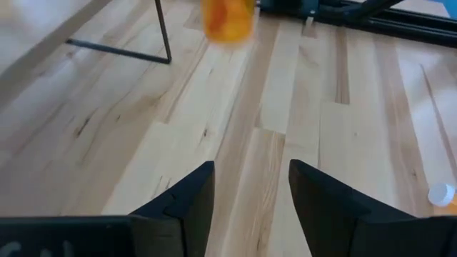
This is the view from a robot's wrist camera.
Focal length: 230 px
**Question:** Which ways, and how much each, should the gripper shift so its fingertips land on the white cap at x=441, y=192? Answer in a sentence.
**Answer:** The hand-frame displacement from the fingertips to the white cap at x=441, y=192 is 22.3 cm right, 9.6 cm down and 12.0 cm forward.

